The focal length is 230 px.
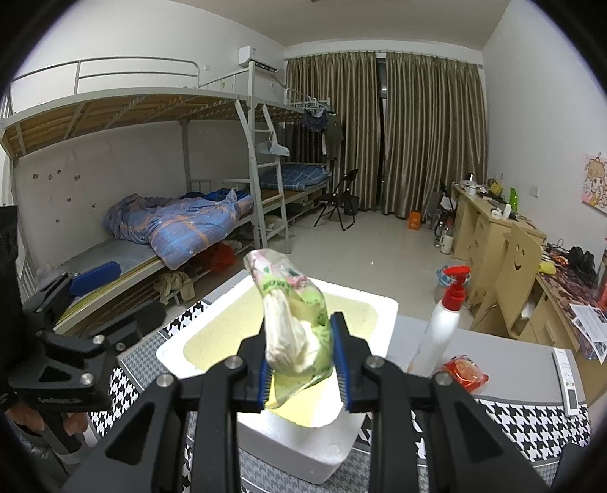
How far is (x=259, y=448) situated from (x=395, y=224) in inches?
133.28

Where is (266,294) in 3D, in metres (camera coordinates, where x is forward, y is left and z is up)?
(0.102, 0.017, -0.016)

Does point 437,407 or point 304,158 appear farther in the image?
point 304,158

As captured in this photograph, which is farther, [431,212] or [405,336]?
[431,212]

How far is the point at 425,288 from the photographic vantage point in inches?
70.08

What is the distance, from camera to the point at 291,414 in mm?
127

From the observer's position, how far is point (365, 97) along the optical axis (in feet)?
9.544

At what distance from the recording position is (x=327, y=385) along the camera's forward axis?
147mm

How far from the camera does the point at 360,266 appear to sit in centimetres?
213.3

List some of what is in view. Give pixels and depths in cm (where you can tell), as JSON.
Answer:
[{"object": "soft green floral tissue pack", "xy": [292, 314], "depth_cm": 10.0}, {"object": "red snack packet", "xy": [464, 373], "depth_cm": 27.1}, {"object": "remote", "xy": [567, 381]}]

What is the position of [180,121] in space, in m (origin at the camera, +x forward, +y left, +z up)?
(1.952, 1.340, 1.490)

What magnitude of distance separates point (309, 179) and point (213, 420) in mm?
3336

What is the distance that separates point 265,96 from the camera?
9.971ft

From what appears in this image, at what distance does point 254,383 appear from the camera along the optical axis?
0.227ft

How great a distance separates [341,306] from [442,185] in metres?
3.002

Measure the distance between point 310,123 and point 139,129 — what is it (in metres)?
1.979

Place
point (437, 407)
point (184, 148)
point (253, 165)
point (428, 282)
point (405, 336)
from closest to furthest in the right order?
point (437, 407)
point (405, 336)
point (253, 165)
point (428, 282)
point (184, 148)

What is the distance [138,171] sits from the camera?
1.717 metres
